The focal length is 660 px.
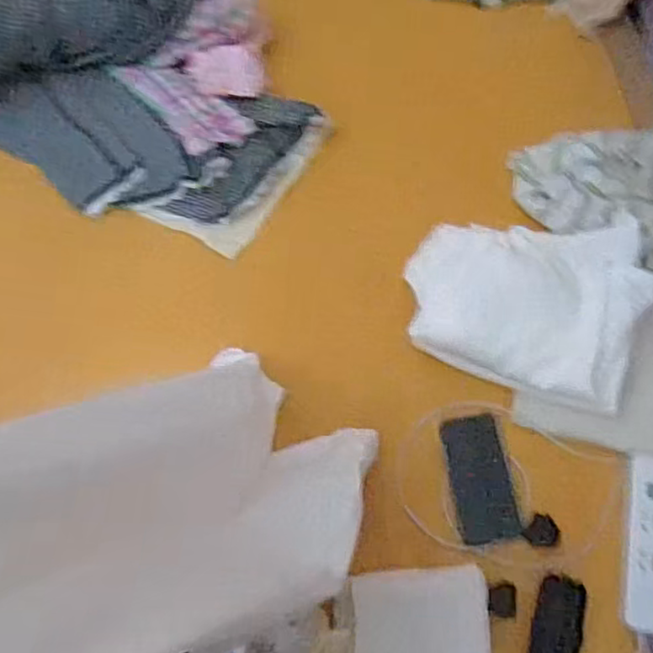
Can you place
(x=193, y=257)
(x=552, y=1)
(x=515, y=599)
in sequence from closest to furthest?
(x=515, y=599)
(x=193, y=257)
(x=552, y=1)

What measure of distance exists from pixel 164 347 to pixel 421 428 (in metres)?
0.352

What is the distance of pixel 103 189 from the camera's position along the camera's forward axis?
956mm

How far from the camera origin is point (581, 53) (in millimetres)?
1024

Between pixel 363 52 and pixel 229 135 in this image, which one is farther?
pixel 363 52

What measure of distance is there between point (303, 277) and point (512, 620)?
19.94 inches

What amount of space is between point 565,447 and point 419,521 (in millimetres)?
194

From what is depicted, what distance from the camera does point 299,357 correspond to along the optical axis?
3.016ft

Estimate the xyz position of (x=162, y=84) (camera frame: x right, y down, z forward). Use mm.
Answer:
(-242, -360, 980)

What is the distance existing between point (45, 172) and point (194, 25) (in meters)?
0.308

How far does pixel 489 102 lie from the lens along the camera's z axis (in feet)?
3.425

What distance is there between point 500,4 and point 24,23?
0.737 metres

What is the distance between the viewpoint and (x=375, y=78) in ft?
3.388

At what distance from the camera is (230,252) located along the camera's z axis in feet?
3.046

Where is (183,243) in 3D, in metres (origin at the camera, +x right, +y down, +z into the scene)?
(-0.197, -0.116, 0.929)

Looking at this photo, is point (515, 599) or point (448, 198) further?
point (448, 198)

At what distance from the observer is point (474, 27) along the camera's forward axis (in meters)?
1.044

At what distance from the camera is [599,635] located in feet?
2.311

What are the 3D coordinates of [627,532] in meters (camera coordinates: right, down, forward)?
(0.337, 0.230, 0.727)

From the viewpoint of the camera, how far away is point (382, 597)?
0.714 m

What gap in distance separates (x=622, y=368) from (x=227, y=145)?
0.611m

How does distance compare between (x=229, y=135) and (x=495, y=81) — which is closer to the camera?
(x=229, y=135)

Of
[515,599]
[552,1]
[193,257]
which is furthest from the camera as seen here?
[552,1]
